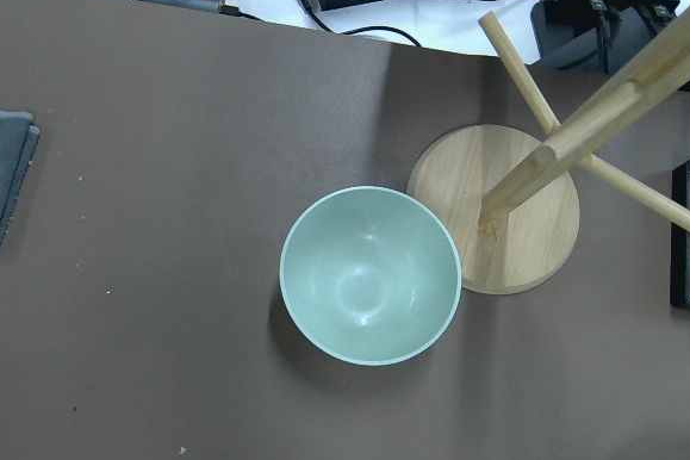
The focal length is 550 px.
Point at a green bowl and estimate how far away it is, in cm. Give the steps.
Location: (368, 259)
Endpoints: (280, 275), (460, 275)
Size in the image = 460 - 280 = 180 px
True size ~ 13.4 cm
Depth = focal length * true size / size in the image = 550 * 13.4 / 180 = 40.9 cm
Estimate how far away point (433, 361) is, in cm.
45.0
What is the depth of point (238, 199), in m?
0.473
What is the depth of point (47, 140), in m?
0.475
